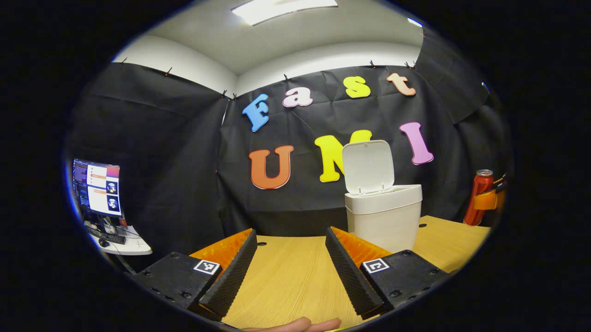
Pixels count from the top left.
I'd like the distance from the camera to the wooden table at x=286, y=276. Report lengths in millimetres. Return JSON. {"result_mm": 352}
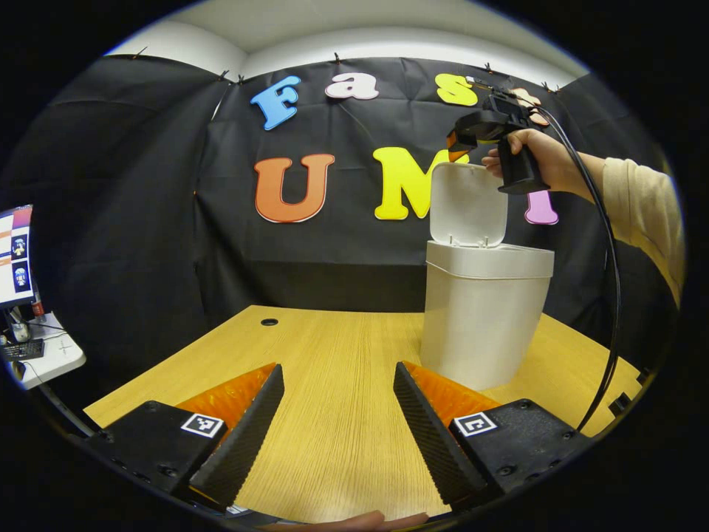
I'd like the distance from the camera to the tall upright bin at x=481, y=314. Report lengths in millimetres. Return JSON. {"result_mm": 290}
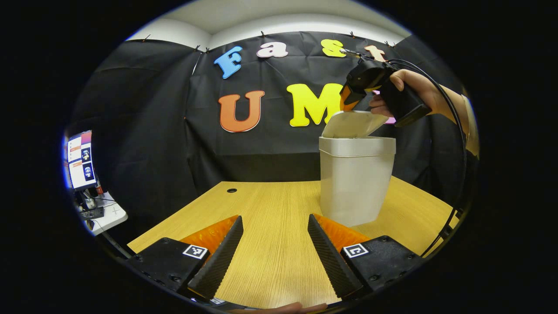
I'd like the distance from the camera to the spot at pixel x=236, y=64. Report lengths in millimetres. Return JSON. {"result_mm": 715}
